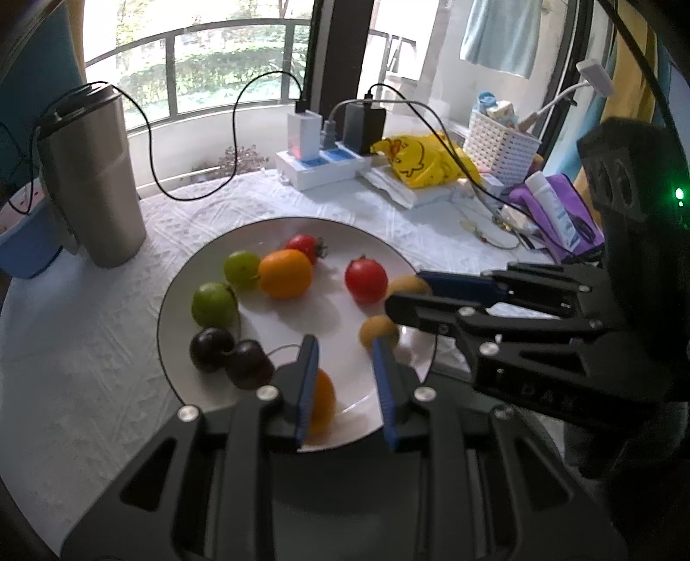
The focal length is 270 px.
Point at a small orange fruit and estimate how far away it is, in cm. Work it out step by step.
Position in the image: (286, 269)
Opposite edges: (259, 277), (312, 271)
Apparent span = sqrt((312 - 259)^2 + (277 - 271)^2) = 53 px
Real span: about 3.5 cm
Distance from the camera = focal length * real span / apparent span = 270 * 3.5 / 53 = 17.8 cm
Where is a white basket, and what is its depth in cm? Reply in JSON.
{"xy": [501, 150], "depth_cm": 30.8}
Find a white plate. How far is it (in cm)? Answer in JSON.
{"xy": [327, 312], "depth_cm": 18.4}
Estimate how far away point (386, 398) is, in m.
0.081
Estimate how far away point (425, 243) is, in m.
0.258
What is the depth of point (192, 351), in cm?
12.5
